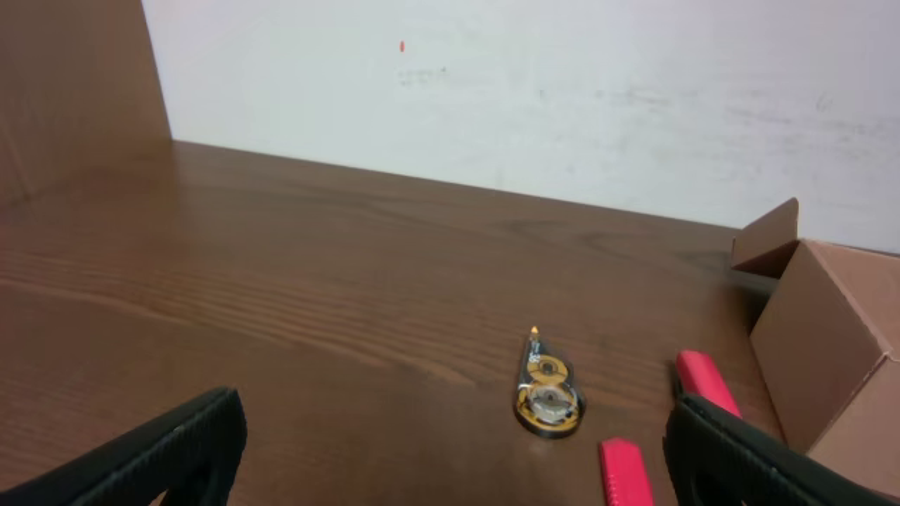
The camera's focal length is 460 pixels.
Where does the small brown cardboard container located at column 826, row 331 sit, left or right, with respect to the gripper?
right

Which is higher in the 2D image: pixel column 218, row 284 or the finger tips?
pixel column 218, row 284

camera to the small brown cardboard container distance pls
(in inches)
11.3 inches

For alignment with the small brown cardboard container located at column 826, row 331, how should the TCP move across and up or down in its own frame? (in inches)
9.4 inches to the right, 3.9 inches down

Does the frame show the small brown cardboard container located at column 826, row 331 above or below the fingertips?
above

